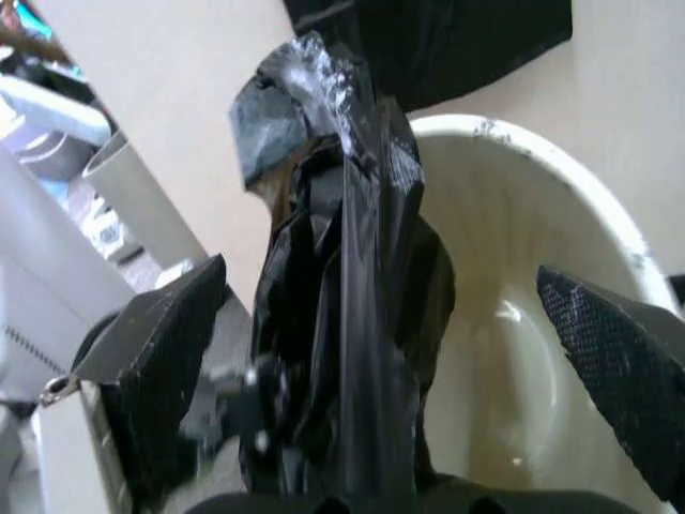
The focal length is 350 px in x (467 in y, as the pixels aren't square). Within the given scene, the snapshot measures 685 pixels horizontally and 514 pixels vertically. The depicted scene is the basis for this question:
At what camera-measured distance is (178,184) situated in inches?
26.76

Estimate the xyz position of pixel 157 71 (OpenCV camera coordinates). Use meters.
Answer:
(-0.284, -0.219, 0.546)

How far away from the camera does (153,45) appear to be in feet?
1.719

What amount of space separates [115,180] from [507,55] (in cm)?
97.7

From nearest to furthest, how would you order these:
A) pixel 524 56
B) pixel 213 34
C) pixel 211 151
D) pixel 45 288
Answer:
pixel 524 56 < pixel 213 34 < pixel 211 151 < pixel 45 288

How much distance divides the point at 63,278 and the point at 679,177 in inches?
53.49

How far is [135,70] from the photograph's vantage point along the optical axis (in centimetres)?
55.4

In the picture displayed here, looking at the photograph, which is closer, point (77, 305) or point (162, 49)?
point (162, 49)

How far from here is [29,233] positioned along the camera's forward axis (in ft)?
3.058

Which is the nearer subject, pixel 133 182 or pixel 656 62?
pixel 656 62

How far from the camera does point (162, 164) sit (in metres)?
0.659

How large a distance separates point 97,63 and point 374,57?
1.474 feet

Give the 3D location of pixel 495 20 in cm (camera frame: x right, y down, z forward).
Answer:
(17.1, -19.2, 37.5)

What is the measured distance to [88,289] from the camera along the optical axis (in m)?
1.046

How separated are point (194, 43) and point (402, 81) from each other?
31.0 centimetres

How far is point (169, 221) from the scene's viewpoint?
102.7 centimetres

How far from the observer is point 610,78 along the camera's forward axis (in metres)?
0.413
